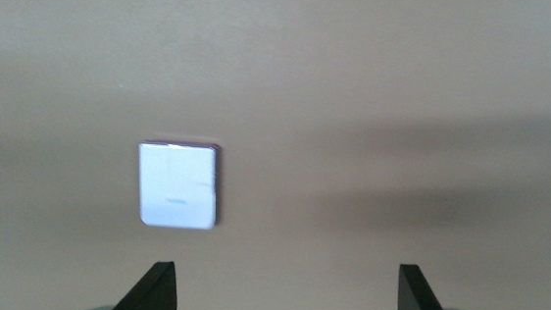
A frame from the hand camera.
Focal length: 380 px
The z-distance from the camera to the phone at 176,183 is 37.5 cm.
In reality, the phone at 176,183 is 7.8 cm wide.
